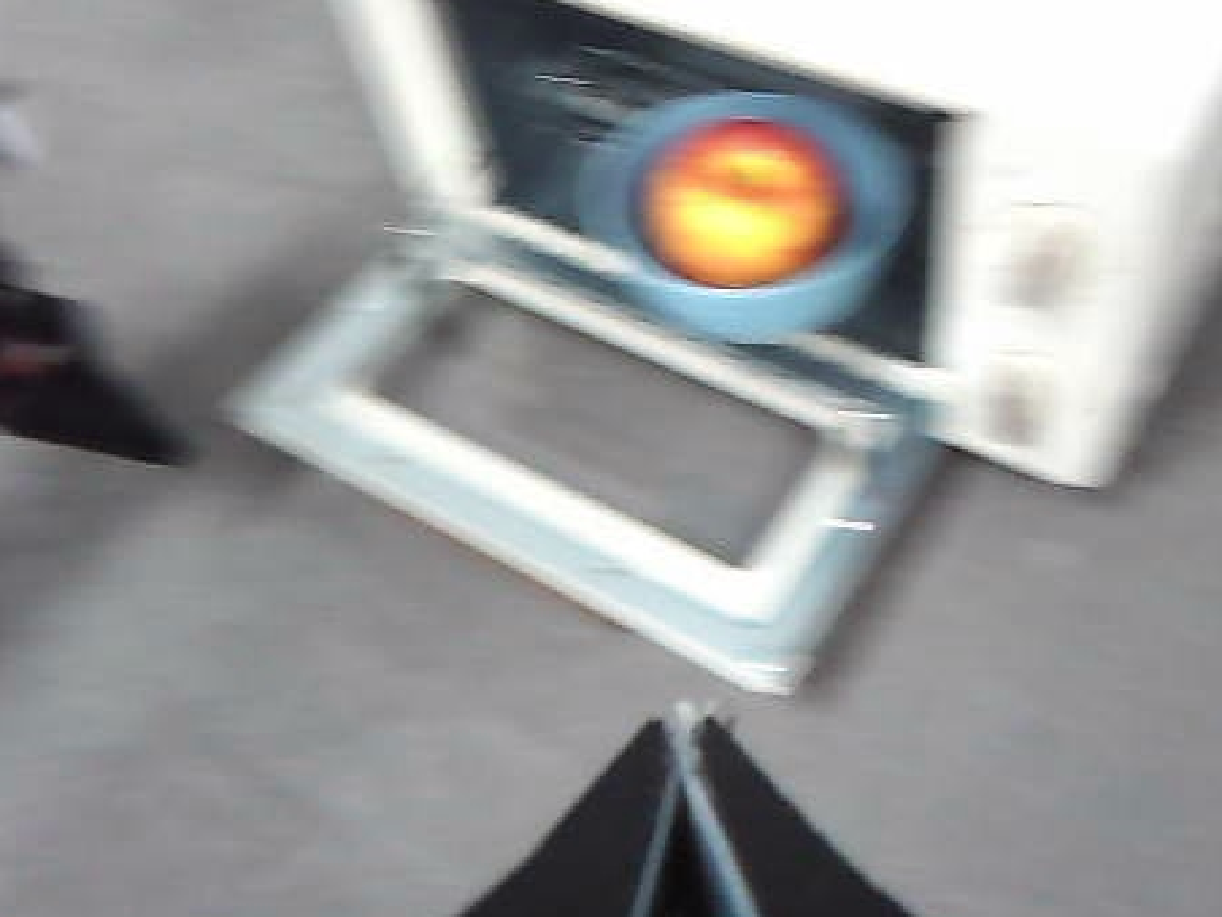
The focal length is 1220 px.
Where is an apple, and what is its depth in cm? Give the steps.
Position in the image: (747, 198)
Endpoints: (642, 204), (842, 204)
Size in the image = 842 - 642 = 200 px
Physical size ≈ 8.2 cm
Distance = focal length · physical size / size in the image = 1220 · 8.2 / 200 = 50.0 cm
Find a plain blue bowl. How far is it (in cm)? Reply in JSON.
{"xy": [831, 288], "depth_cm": 46.8}
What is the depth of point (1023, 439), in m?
0.519
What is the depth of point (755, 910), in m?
0.089
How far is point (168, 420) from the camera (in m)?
0.631
